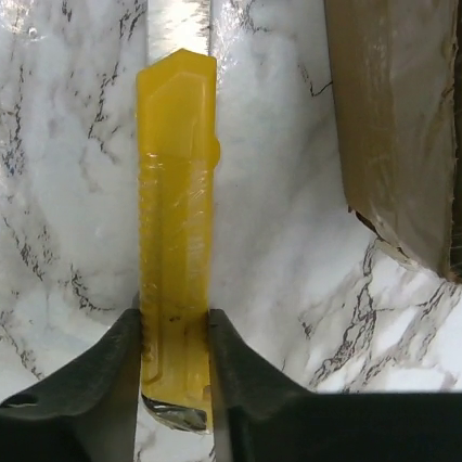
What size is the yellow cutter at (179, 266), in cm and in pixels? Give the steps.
Real size ≈ 12.6 cm
Opposite edges: (177, 51), (181, 430)
Size in the image = √((181 - 177)² + (430 - 51)²) = 379 px
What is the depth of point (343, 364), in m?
0.170
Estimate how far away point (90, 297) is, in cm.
14.9
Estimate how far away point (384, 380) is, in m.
0.174
